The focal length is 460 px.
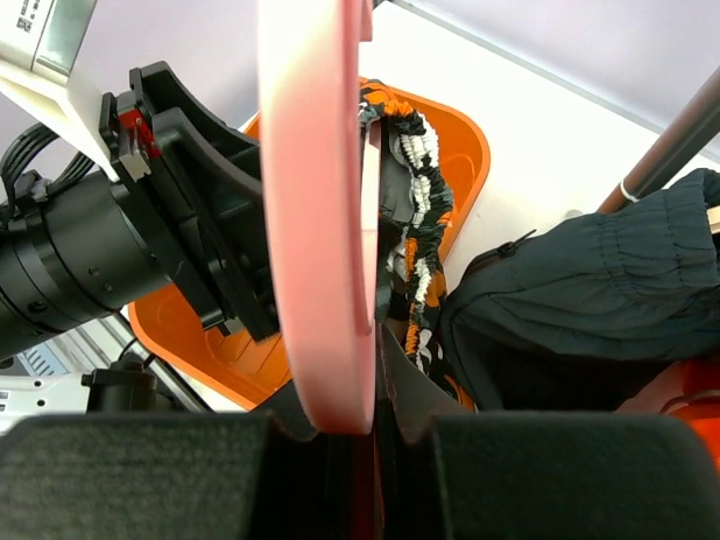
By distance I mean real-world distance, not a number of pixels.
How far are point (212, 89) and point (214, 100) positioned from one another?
0.85 inches

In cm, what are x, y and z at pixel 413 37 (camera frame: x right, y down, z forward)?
(9.3, -40.4, 79.5)

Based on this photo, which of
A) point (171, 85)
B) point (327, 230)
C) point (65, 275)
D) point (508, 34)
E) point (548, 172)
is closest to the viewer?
point (327, 230)

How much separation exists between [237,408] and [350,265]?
561 millimetres

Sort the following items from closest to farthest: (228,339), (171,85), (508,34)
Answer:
(171,85) < (228,339) < (508,34)

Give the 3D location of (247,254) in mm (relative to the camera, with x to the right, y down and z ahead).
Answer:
(-45, -6, 182)

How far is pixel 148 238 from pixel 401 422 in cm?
13.2

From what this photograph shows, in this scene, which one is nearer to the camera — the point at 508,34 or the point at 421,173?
the point at 421,173

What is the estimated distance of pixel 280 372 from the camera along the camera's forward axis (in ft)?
1.843

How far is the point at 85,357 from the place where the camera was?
0.605m

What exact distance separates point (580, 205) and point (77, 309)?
2.031ft

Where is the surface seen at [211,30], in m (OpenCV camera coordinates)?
(-0.215, -0.346, 0.663)

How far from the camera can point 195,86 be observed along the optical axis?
69.9cm

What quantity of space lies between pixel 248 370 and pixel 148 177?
43.6cm

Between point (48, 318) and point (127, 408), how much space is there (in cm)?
30.9

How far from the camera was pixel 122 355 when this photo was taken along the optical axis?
22.95 inches

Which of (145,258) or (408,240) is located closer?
(145,258)

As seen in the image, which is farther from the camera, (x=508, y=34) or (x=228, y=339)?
(x=508, y=34)

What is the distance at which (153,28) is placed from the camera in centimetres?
59.8

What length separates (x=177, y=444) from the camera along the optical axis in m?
0.033

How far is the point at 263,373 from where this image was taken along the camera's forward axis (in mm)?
563

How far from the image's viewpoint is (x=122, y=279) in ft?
0.608

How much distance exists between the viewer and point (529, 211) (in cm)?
63.2
